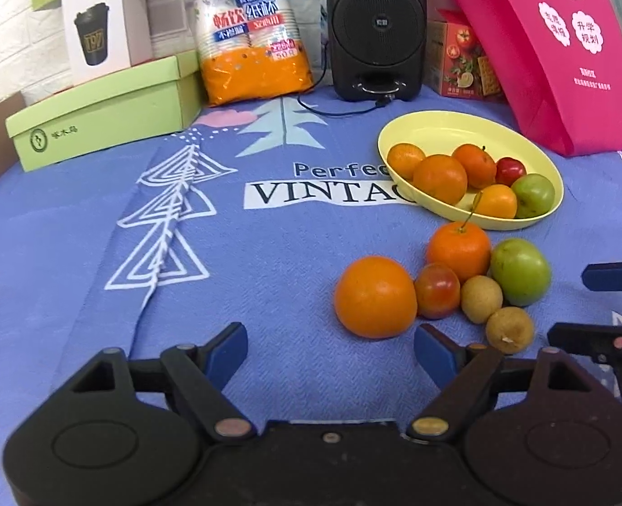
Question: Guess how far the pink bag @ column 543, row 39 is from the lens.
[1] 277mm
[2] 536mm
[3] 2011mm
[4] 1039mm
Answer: [1] 277mm

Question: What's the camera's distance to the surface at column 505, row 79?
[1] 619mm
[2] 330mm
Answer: [2] 330mm

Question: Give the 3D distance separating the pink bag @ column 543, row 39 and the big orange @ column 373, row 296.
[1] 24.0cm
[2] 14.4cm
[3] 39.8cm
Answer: [3] 39.8cm

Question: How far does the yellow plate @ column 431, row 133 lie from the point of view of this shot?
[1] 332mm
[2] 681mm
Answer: [1] 332mm

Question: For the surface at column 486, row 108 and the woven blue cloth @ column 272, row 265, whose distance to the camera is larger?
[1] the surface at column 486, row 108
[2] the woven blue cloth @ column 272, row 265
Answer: [1] the surface at column 486, row 108

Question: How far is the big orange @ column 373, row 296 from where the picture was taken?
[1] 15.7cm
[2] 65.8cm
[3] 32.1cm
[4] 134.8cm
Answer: [1] 15.7cm

